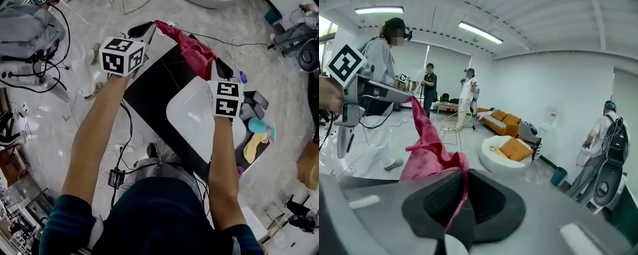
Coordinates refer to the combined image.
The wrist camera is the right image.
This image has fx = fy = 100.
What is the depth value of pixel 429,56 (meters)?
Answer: Somewhere near 2.78 meters.
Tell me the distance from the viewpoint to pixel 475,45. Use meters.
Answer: That's 3.13 meters.
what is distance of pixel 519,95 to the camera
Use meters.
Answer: 2.97 meters or so.
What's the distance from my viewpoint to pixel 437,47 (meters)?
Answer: The depth is 2.75 meters.
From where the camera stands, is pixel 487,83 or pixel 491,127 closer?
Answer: That would be pixel 491,127.
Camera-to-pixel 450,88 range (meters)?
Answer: Around 3.71 meters.
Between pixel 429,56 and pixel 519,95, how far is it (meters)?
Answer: I'd say 3.49 meters.
